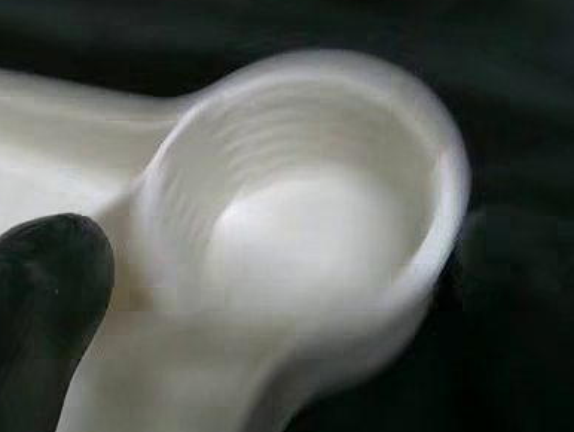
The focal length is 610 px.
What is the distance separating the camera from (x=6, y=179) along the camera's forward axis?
5.32 inches

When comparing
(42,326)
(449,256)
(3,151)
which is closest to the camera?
(42,326)

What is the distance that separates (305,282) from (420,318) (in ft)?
0.067

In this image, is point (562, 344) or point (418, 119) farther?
point (418, 119)

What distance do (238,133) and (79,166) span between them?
0.138 feet

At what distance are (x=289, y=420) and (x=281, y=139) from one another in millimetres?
51

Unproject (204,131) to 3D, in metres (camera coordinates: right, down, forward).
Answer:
(-0.015, -0.016, 0.112)

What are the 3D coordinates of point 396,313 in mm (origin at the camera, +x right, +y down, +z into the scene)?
(17, 15, 97)

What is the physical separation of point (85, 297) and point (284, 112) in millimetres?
50

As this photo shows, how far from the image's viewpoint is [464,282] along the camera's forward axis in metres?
0.089

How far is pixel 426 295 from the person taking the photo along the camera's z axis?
98mm

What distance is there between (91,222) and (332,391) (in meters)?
0.047

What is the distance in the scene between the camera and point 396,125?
10.8 centimetres

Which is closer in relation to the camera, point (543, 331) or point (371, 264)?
point (543, 331)

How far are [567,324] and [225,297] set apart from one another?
0.057 m

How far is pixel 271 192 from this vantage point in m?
0.120

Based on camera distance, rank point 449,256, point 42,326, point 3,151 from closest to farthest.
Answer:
point 42,326
point 449,256
point 3,151

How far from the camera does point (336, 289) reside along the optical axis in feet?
0.349

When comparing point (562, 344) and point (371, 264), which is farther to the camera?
point (371, 264)

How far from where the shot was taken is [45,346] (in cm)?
7.1

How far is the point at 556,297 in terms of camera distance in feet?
0.241

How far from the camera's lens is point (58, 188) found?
132 millimetres

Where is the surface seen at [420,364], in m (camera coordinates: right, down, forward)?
(0.020, 0.023, 0.097)
